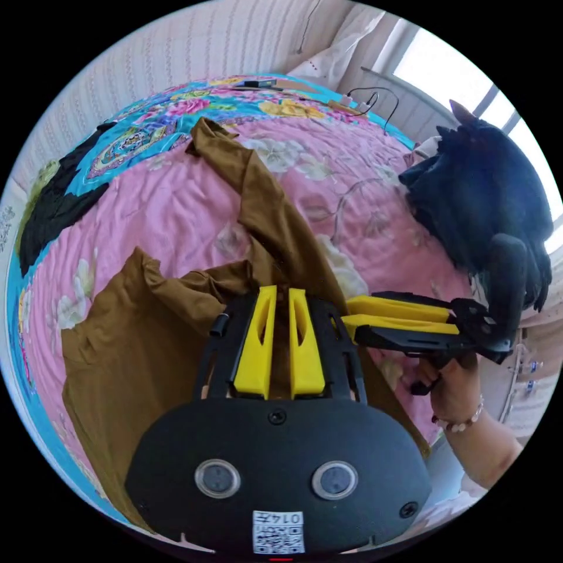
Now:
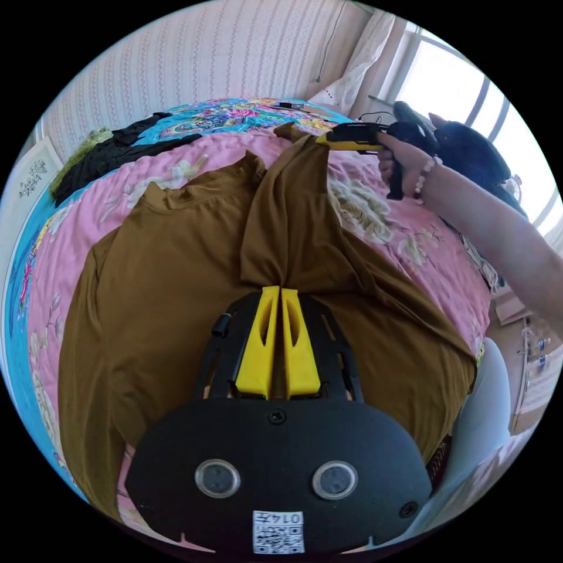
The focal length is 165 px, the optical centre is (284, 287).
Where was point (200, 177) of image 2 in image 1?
[95, 307]
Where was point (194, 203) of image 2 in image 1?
[100, 364]
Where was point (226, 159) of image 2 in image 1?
[116, 256]
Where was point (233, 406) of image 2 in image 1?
on the gripper
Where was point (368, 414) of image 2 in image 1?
on the gripper
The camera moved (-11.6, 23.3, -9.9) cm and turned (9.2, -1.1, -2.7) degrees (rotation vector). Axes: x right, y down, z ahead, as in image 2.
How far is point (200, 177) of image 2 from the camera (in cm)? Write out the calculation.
Match in image 1: (95, 307)
Lens distortion: too large to triangulate
Depth: about 23.5 cm
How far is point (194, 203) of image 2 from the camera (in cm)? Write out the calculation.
Match in image 1: (100, 364)
Lens distortion: too large to triangulate
Depth: about 20.4 cm
